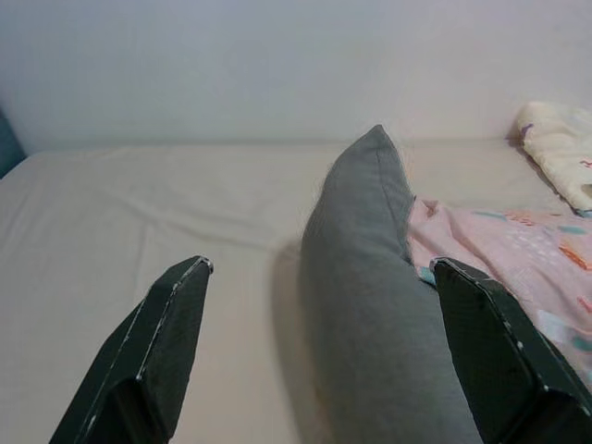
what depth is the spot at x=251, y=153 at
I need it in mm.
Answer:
924mm.
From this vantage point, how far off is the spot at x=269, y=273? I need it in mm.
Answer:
629mm.
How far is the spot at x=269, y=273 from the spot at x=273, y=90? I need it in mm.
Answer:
465mm.
